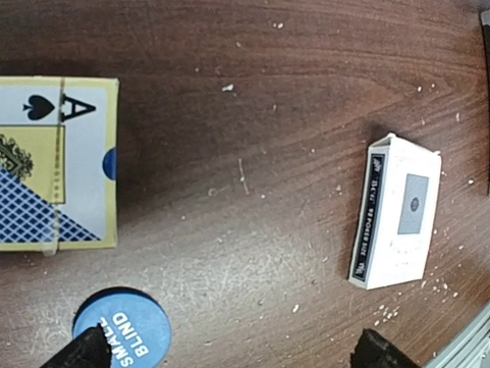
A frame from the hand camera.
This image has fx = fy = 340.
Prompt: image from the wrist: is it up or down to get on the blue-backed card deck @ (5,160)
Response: up

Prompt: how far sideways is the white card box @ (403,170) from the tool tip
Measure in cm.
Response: right 10.7 centimeters

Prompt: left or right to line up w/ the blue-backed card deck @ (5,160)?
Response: left

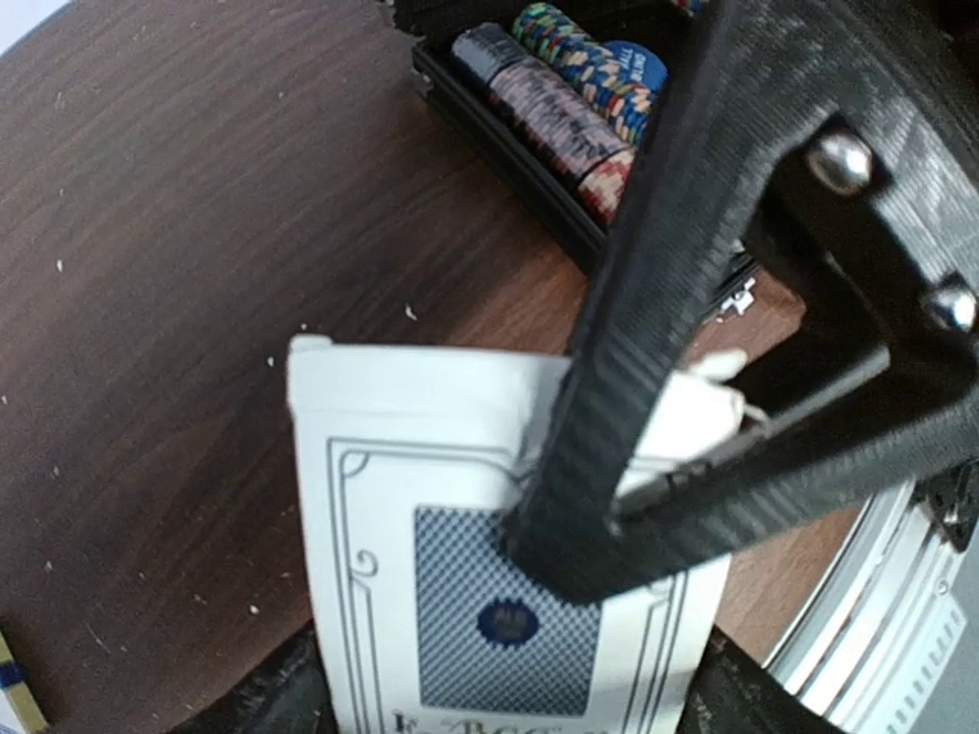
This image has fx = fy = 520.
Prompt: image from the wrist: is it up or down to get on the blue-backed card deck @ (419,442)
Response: up

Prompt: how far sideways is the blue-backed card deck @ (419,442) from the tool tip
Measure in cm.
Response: left 1.2 centimeters

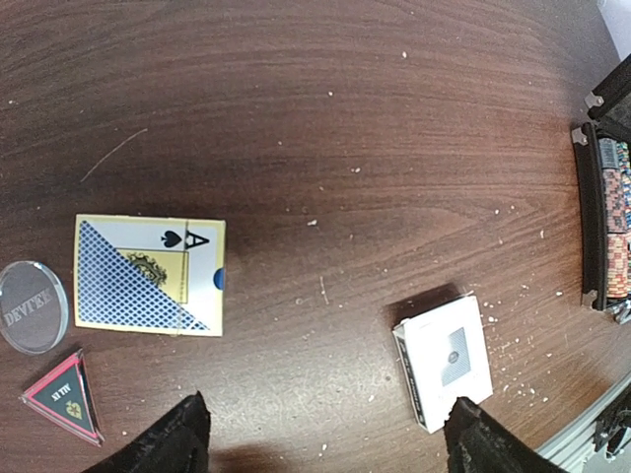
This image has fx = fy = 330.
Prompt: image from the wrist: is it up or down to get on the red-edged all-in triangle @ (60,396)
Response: down

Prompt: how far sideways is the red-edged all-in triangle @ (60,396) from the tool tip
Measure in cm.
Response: left 17.8 centimeters

